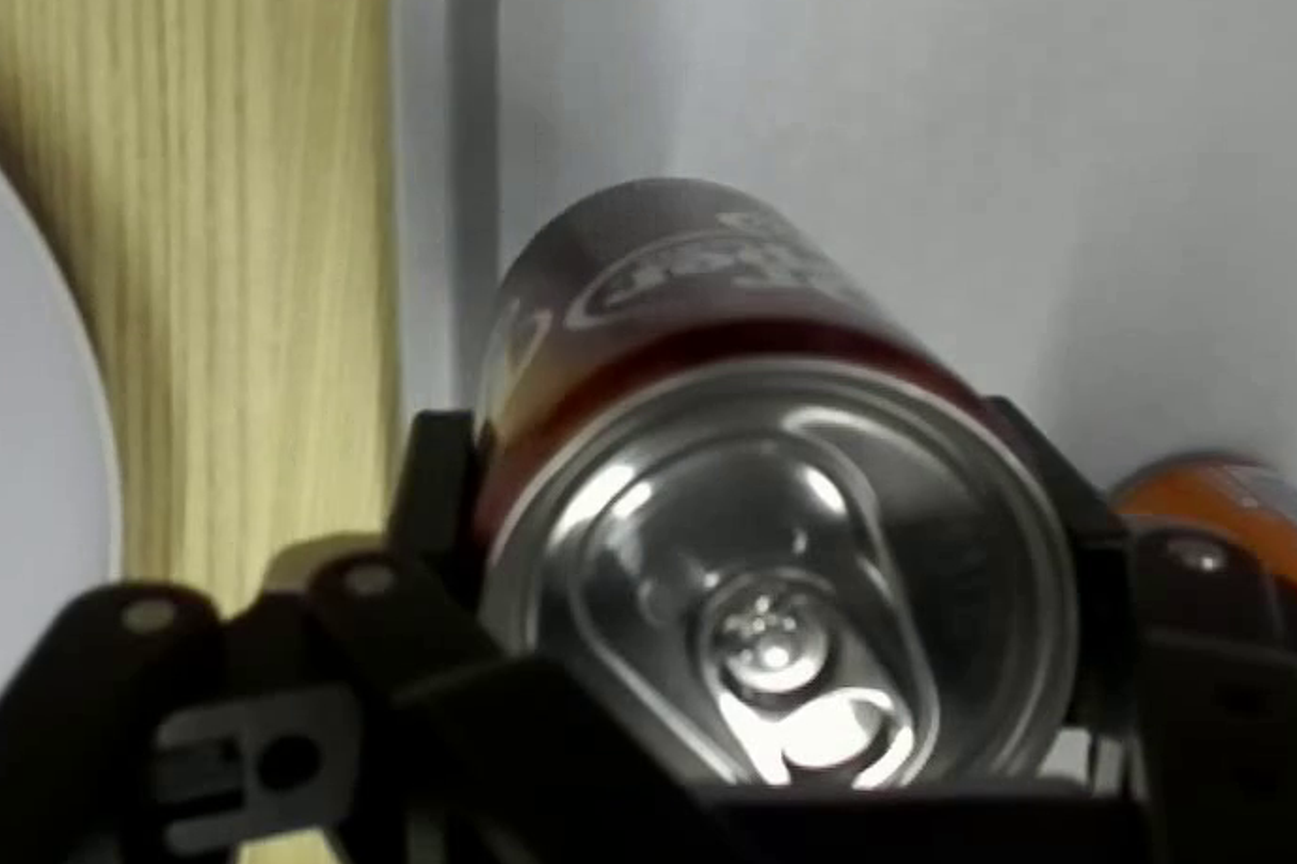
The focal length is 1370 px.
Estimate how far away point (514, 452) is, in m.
0.143
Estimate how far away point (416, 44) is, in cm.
24.7
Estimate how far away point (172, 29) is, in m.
0.260
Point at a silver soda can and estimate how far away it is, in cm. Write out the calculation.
Pixel: (774, 533)
Endpoints: (486, 471), (1044, 495)
Apparent size = sqrt((1044 - 486)^2 + (495 - 471)^2) = 559 px
True size: about 5.5 cm
Depth = focal length * true size / apparent size = 1370 * 5.5 / 559 = 13.5 cm
